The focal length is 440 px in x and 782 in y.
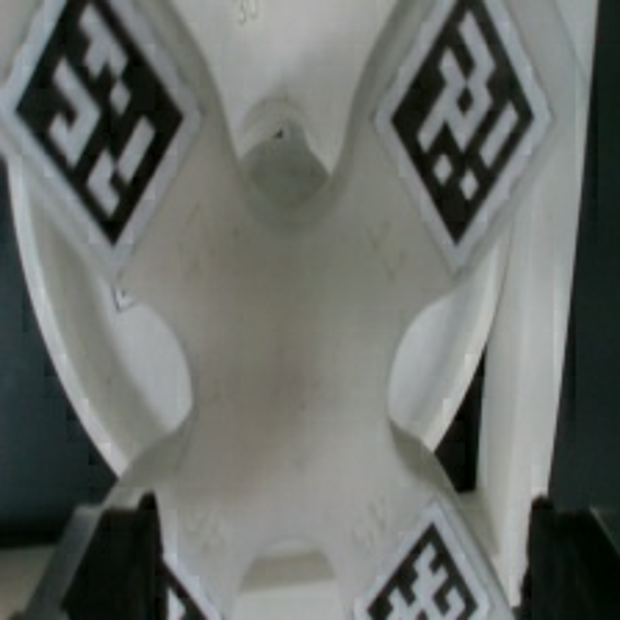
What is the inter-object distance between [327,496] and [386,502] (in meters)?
0.013

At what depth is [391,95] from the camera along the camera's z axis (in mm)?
80

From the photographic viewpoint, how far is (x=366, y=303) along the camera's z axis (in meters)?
0.087

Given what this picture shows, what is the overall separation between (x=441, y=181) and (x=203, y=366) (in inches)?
2.00

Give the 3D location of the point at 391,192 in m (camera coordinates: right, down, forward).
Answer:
(0.015, -0.012, 0.083)

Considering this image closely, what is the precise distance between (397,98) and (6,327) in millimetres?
199

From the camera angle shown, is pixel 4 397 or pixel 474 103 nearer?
pixel 474 103

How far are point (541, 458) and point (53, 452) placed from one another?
9.12 inches

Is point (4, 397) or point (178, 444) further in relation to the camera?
point (4, 397)

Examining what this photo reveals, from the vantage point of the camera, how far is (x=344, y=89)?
18.5 cm

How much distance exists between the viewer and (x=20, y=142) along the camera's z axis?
0.078 m

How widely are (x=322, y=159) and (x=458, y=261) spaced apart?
0.360 feet

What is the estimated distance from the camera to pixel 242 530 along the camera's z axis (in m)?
0.084

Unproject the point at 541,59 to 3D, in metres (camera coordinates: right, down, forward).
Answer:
(0.042, -0.025, 0.081)

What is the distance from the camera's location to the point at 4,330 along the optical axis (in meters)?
0.200

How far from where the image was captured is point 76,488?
0.723 ft

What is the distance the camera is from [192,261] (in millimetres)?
83

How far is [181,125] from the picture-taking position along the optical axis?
7.9 centimetres

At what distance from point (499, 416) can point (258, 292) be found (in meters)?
0.163

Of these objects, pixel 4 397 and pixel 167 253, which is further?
pixel 4 397

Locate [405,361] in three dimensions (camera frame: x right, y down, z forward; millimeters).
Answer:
(44, 15, 213)
